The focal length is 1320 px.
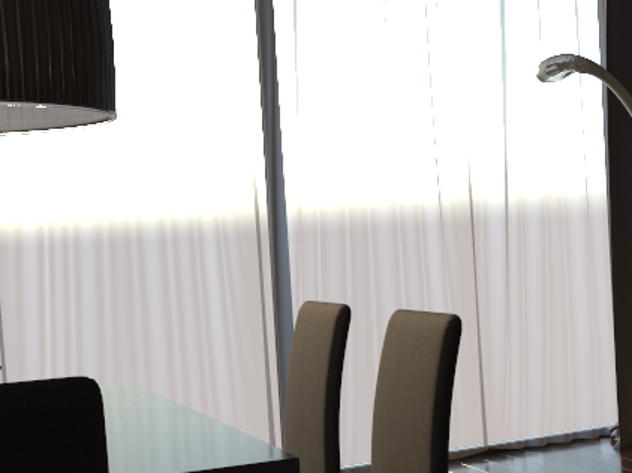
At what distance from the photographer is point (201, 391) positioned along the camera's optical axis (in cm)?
593

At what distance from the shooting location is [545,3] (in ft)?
21.9

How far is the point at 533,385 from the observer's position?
6.61 m

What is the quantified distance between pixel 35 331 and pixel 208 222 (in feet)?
2.79

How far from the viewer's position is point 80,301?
580 centimetres

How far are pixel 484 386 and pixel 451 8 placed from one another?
187 cm

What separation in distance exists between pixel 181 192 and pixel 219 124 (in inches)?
13.5

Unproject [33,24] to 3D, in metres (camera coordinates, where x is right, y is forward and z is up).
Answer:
(-0.52, 2.65, 0.40)

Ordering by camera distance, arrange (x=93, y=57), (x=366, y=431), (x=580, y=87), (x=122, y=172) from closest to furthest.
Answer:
(x=93, y=57) → (x=122, y=172) → (x=366, y=431) → (x=580, y=87)

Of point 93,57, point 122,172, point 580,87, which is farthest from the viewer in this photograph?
point 580,87

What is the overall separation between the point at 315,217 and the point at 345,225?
0.14 metres

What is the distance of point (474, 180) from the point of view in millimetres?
6488

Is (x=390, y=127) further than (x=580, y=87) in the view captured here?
No

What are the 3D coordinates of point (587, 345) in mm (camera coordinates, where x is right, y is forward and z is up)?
(1392, 6713, -562)

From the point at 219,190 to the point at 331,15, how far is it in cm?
96

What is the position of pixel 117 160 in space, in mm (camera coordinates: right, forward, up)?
(-811, 5833, 315)

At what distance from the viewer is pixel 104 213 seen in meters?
5.79

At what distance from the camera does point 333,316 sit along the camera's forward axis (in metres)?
3.39

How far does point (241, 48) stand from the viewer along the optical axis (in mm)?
6048

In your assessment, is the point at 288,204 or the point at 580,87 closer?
the point at 288,204

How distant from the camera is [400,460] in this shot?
282 cm

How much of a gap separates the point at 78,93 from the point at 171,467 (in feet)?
2.68

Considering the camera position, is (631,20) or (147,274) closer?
(147,274)
